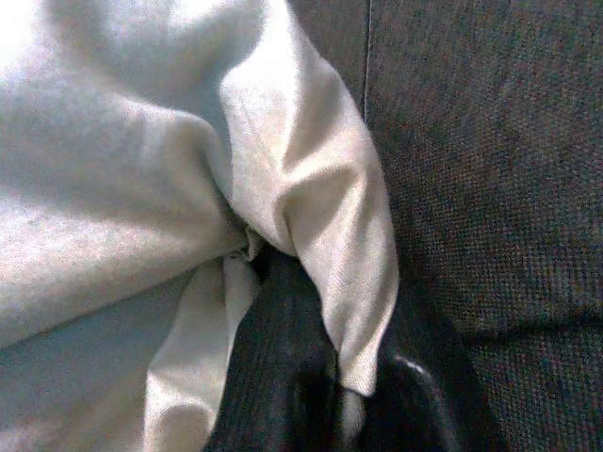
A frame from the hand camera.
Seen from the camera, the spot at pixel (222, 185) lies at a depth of 71 mm.
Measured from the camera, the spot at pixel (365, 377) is 60 mm away.
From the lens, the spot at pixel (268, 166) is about 63 mm away.
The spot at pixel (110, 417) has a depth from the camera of 81 mm.
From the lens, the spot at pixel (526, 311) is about 71 mm away.
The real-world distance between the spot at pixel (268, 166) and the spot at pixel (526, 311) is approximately 54 mm.
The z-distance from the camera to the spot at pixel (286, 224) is 64 mm.
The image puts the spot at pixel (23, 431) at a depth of 73 mm.
